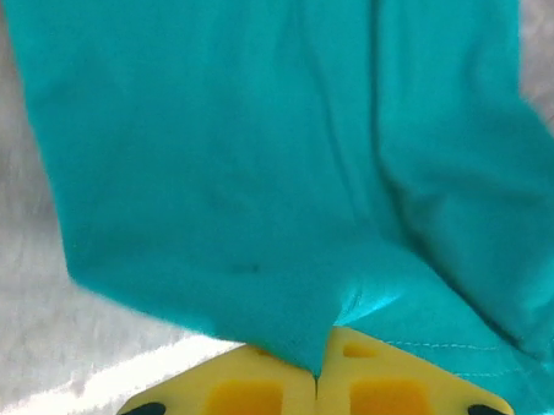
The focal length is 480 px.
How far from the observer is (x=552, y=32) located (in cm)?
25.0

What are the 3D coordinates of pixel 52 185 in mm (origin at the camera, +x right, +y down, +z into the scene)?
(-66, -7, 146)

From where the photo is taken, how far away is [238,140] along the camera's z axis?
0.171 metres

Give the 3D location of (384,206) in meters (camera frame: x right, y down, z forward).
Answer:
(0.045, -0.001, 0.198)

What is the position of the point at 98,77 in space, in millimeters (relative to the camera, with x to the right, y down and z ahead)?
(-55, -40, 149)

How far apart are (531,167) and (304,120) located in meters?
0.099

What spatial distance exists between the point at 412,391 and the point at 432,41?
6.86 inches

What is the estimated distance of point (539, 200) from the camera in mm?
180

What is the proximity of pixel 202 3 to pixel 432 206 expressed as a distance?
0.383 feet

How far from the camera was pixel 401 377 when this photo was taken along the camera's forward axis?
0.072m

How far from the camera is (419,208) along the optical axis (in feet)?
0.641

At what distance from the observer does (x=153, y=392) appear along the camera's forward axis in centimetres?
7.0

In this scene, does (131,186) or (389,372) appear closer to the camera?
(389,372)

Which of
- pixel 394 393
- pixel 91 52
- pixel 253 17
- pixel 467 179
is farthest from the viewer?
pixel 467 179

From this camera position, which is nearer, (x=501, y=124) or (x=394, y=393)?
(x=394, y=393)

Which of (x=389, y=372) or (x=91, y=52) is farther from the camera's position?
(x=91, y=52)

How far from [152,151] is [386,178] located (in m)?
0.096

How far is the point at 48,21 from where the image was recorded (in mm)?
141

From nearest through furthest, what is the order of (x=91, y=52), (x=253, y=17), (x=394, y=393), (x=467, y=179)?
(x=394, y=393), (x=91, y=52), (x=253, y=17), (x=467, y=179)

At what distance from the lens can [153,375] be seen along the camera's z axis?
17.1 cm

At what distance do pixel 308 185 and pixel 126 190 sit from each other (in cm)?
6.5

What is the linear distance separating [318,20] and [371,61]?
30 millimetres

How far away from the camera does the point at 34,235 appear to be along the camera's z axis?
0.149m
